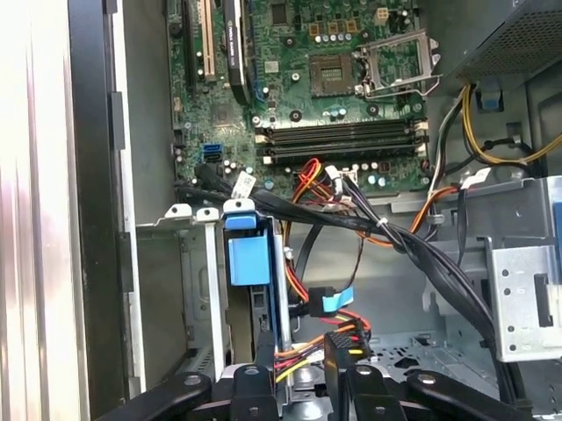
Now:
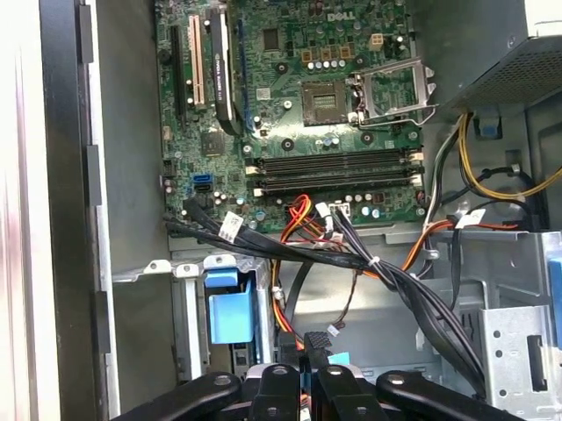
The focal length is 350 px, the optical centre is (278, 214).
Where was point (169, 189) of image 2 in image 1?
[179, 158]
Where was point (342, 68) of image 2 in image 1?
[349, 42]
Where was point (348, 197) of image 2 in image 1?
[354, 166]
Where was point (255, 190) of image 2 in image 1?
[265, 158]
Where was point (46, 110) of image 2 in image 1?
[73, 57]
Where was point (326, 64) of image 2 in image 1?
[333, 37]
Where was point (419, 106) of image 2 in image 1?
[424, 77]
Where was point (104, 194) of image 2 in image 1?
[128, 140]
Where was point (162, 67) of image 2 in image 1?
[173, 40]
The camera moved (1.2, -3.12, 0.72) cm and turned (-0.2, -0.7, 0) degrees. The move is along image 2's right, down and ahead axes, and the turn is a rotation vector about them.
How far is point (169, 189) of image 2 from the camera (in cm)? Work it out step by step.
Match in image 1: (179, 158)
Lens distortion: small
With the camera's turn undone = (179, 158) rotated by (0.2, 0.7, 0) degrees = (184, 157)
Shift in y = 157 − 189 = -32 px
Pixels from centre = 157 − 214 = -57 px
Depth = (focal length × move down − pixels from centre × move ahead) ÷ shift = (350 × (-3.12) − (-57) × 0.72) ÷ (-32) = (-1092 − (-41.04)) ÷ (-32) = -1050.96 ÷ (-32) = 32.8 cm
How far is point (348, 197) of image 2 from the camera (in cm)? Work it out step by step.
Match in image 1: (354, 166)
Lens distortion: small
With the camera's turn undone = (354, 166) rotated by (0.2, 0.7, 0) degrees = (359, 165)
Shift in y = 165 − 197 = -32 px
Pixels from centre = 165 − 214 = -49 px
Depth = (focal length × move down − pixels from centre × move ahead) ÷ shift = (350 × (-3.12) − (-49) × 0.72) ÷ (-32) = (-1092 − (-35.28)) ÷ (-32) = -1056.72 ÷ (-32) = 33.0 cm
